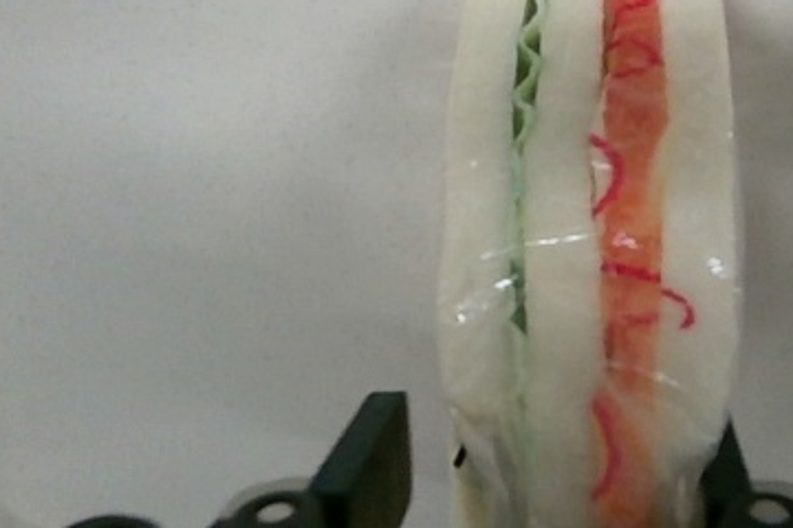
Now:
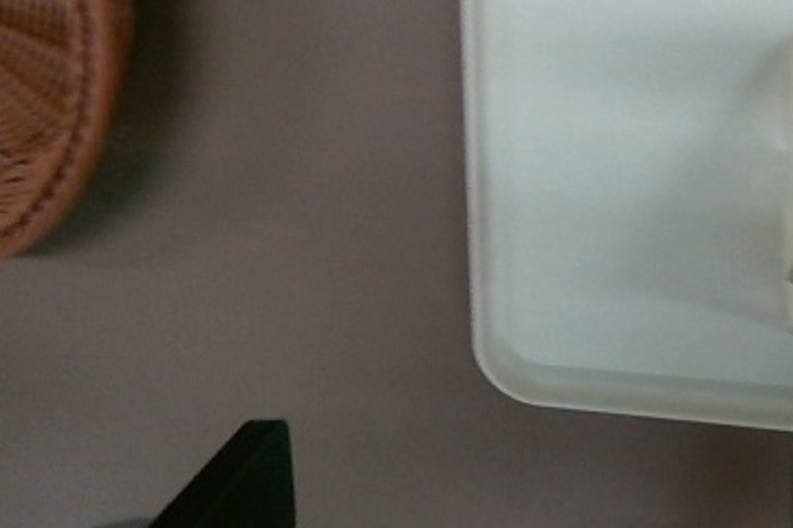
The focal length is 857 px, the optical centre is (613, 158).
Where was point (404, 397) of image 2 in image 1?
out of view
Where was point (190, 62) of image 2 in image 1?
out of view
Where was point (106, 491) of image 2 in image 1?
out of view
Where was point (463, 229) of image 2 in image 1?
out of view
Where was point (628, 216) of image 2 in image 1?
[193, 281]
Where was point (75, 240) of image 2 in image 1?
out of view
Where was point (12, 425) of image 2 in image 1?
out of view
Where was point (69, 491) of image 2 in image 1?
out of view
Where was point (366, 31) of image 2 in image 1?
out of view
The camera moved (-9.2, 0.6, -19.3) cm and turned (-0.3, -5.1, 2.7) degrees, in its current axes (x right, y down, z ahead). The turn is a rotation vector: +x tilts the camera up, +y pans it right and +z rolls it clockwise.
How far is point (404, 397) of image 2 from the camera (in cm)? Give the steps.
In image 1: out of view, so can't triangulate
Depth by eye ≈ 46.9 cm
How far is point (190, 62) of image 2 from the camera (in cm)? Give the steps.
In image 1: out of view, so can't triangulate
Depth by eye ≈ 42.0 cm
